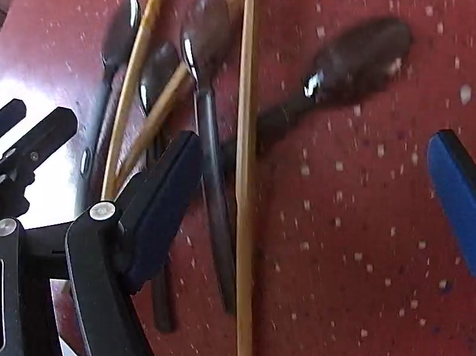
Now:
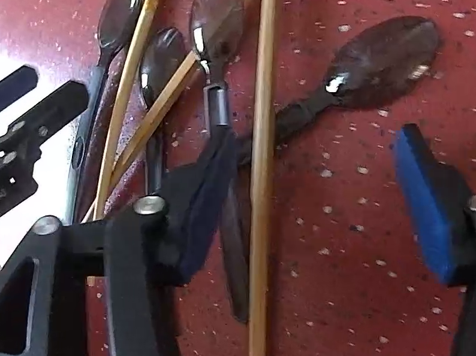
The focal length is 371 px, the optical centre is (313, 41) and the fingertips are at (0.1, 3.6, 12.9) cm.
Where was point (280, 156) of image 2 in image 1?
[263, 157]
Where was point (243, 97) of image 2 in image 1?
[230, 103]
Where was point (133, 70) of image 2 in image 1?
[133, 84]
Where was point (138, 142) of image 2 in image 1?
[138, 149]
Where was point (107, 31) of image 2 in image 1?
[110, 49]
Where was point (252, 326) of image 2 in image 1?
[239, 321]
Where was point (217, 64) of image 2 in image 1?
[206, 74]
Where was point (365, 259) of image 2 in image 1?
[343, 253]
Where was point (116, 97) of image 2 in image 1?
[118, 109]
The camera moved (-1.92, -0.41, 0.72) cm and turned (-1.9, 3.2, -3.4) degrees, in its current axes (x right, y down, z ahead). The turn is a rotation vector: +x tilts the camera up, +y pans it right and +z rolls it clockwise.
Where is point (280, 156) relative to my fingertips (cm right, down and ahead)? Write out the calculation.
Match in image 1: (263, 157)
Lens distortion: small
Without the rotation = (263, 157) rotated by (1.9, -3.2, 3.4) degrees = (236, 141)
Parallax in x = 236 - 280 = -44 px
Pixels from centre = 236 - 313 = -77 px
Depth = (focal length · move right - pixels from centre · move ahead) / parallax = (371 · (-1.92) - (-77) · 0.72) / (-44) = (-712.32 - (-55.44)) / (-44) = -656.88 / (-44) = 14.9 cm
Right of the camera ≈ -1.4 cm
Down from the camera ≈ 4.8 cm
From the fingertips = (right, down, depth) - fingertips = (-1.4, 4.8, 14.9) - (0.1, 3.6, 12.9) = (-1.5, 1.2, 2.0) cm
Is that point where the fingertips would close? no
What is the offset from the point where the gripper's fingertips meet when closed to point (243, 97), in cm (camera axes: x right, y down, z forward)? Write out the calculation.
Match in image 1: (230, 103)
Lens distortion: small
Without the rotation = (230, 103) rotated by (1.9, -3.2, 3.4) degrees = (205, 86)
Parallax in x = 205 - 243 = -38 px
Pixels from centre = 205 - 313 = -108 px
Depth = (focal length · move right - pixels from centre · move ahead) / parallax = (371 · (-1.92) - (-108) · 0.72) / (-38) = (-712.32 - (-77.76)) / (-38) = -634.56 / (-38) = 16.7 cm
Right of the camera = (x - centre x) · depth / focal length = (243 - 313) · 16.7 / 371 = -3.2 cm
Down from the camera = (y - centre y) · depth / focal length = (97 - 41) · 16.7 / 371 = 2.5 cm
From the fingertips = (right, down, depth) - fingertips = (-3.2, 2.5, 16.7) - (0.1, 3.6, 12.9) = (-3.3, -1.1, 3.8) cm
Is that point where the fingertips would close? no
